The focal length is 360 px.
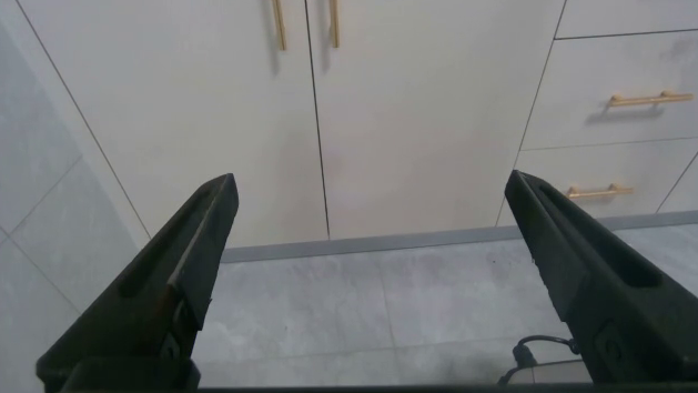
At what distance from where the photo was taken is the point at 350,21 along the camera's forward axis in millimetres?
545

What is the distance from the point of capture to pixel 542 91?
66.2 cm

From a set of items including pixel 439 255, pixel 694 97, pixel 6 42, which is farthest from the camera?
pixel 439 255

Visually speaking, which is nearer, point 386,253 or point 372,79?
point 372,79

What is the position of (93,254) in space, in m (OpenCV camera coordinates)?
(-0.469, 0.107, 0.652)

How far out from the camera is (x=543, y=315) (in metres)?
0.843

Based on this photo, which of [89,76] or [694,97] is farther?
[694,97]

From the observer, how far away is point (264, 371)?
762 mm

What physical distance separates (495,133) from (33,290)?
817 millimetres

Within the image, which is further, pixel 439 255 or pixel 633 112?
pixel 439 255

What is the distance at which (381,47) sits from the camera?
57.6 cm

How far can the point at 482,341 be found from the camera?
797mm

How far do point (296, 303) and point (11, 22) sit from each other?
2.372ft

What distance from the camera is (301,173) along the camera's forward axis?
732 mm

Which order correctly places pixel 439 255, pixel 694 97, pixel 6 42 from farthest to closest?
1. pixel 439 255
2. pixel 694 97
3. pixel 6 42

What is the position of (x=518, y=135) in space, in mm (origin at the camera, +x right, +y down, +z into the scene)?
(342, -122, 723)

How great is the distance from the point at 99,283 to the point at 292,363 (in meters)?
0.414

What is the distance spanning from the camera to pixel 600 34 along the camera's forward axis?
1.973 feet

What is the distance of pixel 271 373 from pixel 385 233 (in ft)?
1.320

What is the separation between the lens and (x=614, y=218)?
95.3 cm

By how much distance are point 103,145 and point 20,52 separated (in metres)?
0.174

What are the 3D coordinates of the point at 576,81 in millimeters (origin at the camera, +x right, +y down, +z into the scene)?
(418, -211, 656)

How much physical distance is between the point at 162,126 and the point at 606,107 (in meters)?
0.837
